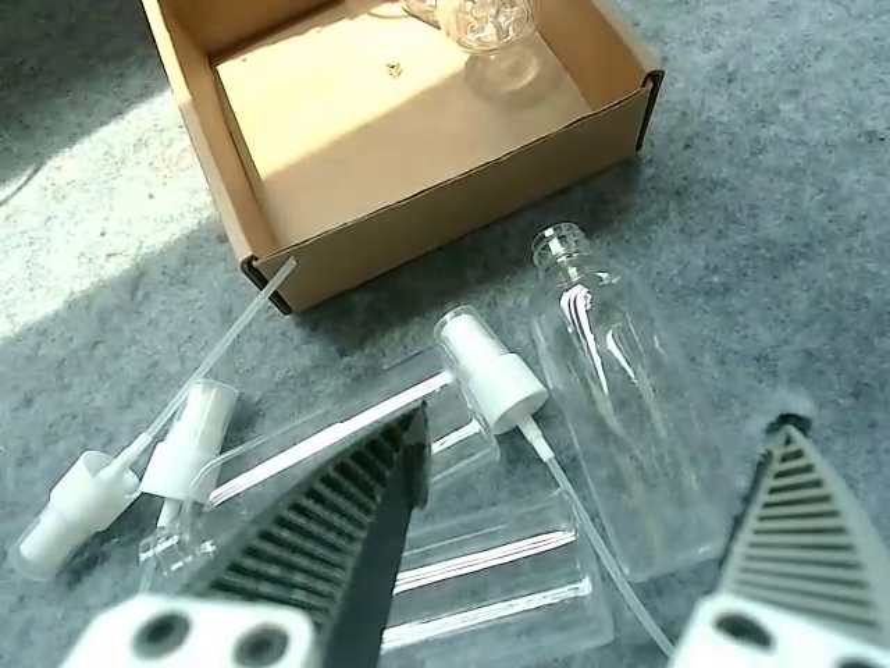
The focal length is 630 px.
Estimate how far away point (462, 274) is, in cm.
23.6
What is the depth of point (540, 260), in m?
0.233
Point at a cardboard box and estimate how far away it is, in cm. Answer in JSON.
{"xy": [356, 142], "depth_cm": 26.5}
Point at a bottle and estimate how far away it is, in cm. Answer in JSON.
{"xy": [613, 368], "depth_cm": 21.4}
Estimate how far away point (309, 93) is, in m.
0.279
